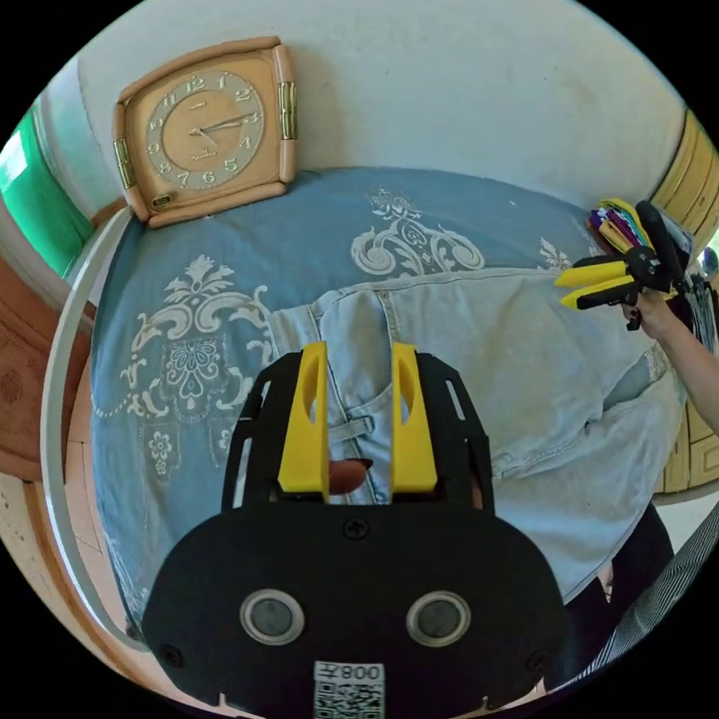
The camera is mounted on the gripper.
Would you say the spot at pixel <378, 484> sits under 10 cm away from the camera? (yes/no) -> No.
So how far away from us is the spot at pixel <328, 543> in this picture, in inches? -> Roughly 1.8 in.
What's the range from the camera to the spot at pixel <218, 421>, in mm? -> Around 282 mm.
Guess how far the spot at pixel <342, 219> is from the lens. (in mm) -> The spot at pixel <342, 219> sits about 443 mm away.
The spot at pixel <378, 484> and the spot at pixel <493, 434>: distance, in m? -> ~0.188 m
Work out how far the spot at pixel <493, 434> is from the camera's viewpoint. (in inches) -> Its depth is about 12.0 in.
